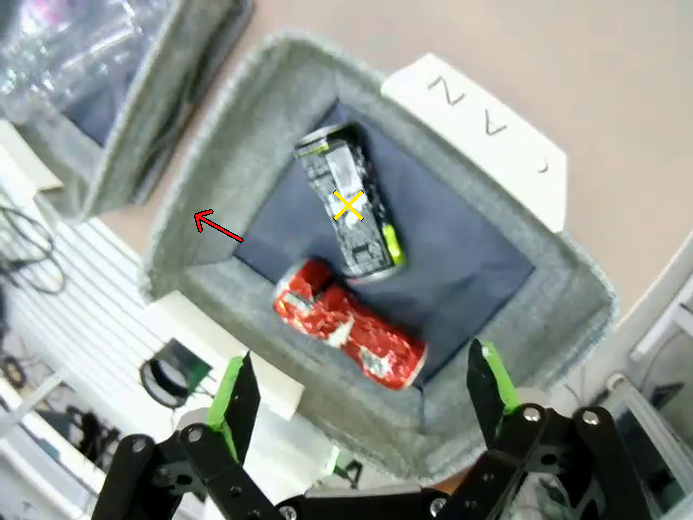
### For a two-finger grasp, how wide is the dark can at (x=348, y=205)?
Somewhere near 0.041 meters.

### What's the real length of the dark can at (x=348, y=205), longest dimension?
Roughly 0.114 meters.

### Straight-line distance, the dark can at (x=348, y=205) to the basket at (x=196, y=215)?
Looks like 0.122 meters.

